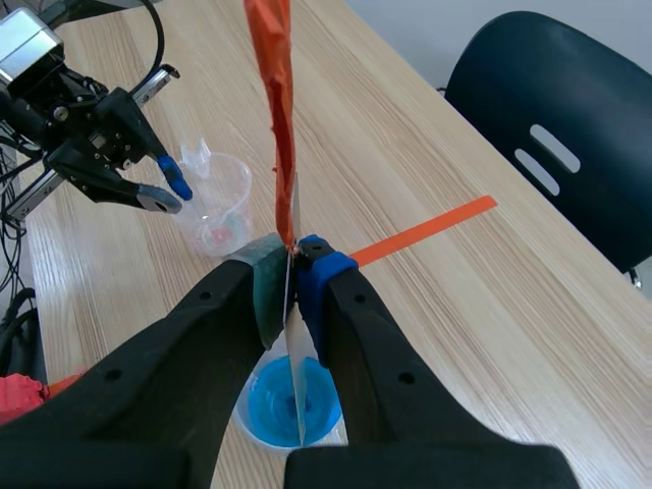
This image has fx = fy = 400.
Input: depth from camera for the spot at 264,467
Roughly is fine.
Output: 346 millimeters
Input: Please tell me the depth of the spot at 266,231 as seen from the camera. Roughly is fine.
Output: 475 millimeters
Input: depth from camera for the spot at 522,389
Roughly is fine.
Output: 383 millimeters
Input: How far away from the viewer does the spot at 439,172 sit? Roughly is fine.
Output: 529 millimeters
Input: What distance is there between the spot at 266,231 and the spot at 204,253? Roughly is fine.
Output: 75 millimeters
